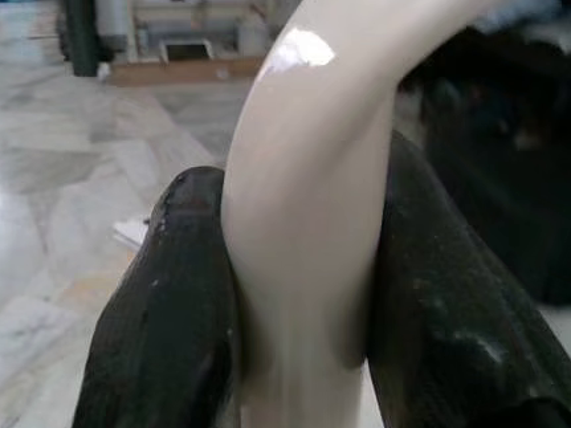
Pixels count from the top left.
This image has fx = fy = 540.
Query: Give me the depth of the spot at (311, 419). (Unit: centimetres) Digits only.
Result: 8.5
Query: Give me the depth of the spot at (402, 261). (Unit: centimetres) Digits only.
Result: 6.5
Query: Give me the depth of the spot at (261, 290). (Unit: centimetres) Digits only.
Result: 6.7
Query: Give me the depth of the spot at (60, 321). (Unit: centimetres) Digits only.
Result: 108.5
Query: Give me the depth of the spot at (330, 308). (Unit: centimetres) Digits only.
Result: 6.9
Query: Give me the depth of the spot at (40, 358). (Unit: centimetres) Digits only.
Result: 100.1
